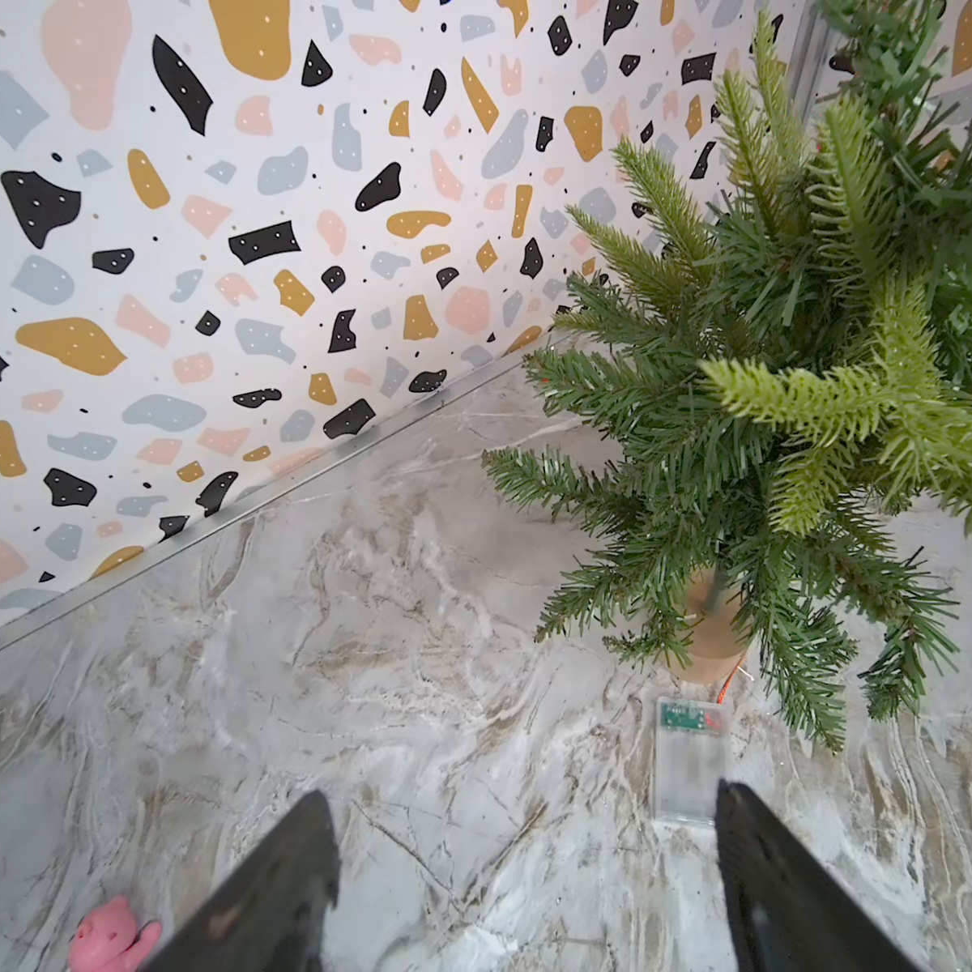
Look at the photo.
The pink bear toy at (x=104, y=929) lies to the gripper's left.
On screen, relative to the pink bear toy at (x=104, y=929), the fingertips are higher.
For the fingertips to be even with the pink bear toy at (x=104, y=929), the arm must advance 12.5cm.
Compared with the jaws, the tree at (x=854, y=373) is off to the right.
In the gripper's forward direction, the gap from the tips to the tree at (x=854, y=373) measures 8.7cm.
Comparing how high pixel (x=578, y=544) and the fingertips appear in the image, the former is higher.
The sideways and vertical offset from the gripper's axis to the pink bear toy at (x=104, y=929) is 25.9cm to the left and 27.6cm down.
